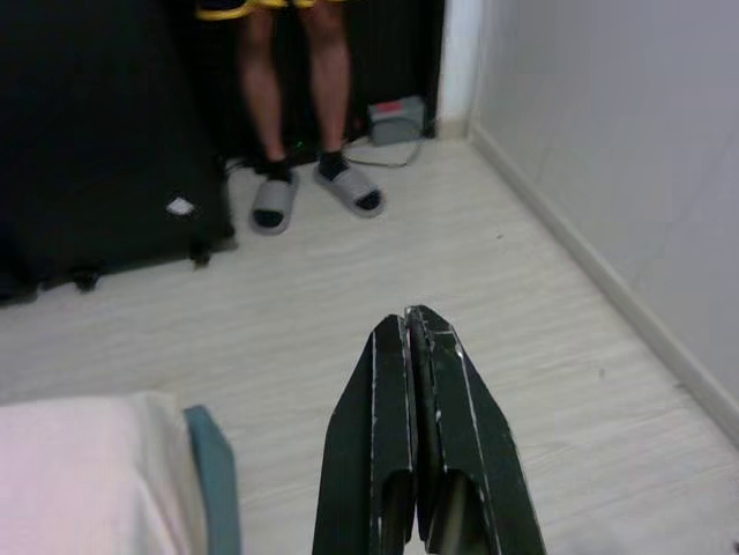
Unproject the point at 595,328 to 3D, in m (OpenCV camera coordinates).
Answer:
(0.461, 0.107, 0.992)

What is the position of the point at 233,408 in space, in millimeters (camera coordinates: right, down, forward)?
(-266, 247, 890)

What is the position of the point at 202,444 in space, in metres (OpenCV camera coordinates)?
(-0.241, 0.233, 0.660)

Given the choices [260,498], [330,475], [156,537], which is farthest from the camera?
[260,498]

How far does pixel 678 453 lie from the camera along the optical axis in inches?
32.66

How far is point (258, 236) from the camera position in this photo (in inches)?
47.72

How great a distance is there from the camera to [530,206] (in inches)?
48.42

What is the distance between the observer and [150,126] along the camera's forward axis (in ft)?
2.878

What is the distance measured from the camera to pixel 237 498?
31.06 inches

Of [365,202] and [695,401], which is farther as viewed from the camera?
[365,202]

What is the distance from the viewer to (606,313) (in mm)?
1018

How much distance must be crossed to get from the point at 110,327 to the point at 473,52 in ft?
3.808

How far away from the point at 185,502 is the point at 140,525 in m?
0.090

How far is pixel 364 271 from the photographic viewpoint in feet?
3.667

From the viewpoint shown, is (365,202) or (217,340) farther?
(365,202)

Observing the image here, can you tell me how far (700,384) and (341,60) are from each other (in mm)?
993

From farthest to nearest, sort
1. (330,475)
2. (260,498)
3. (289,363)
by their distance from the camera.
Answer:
(289,363)
(260,498)
(330,475)

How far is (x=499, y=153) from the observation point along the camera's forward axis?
130.9cm

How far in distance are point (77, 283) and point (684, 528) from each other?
126.9 centimetres

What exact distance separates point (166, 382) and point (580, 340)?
838 millimetres

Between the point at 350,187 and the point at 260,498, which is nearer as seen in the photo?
the point at 260,498

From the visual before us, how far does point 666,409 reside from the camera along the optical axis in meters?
0.876

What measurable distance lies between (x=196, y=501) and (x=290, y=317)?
508mm
